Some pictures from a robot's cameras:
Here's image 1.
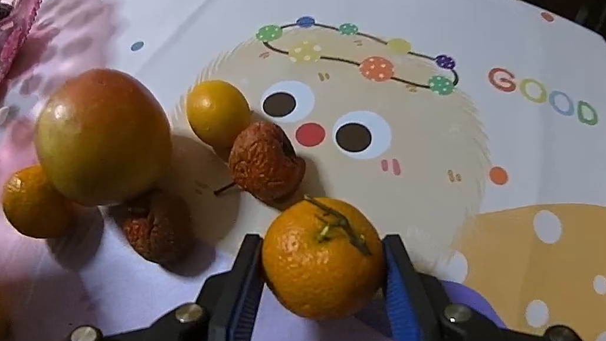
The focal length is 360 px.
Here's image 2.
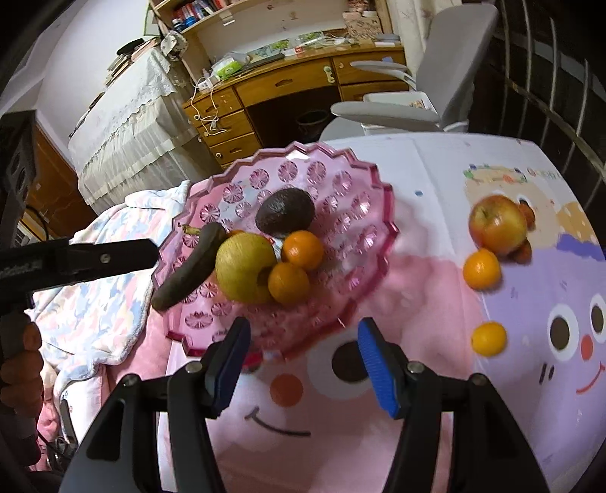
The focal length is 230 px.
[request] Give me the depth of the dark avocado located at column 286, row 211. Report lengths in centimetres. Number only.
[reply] 24.4
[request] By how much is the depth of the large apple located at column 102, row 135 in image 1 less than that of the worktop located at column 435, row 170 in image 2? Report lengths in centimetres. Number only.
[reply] 16.3
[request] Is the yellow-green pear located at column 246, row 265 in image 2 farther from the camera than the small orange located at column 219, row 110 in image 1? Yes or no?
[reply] yes
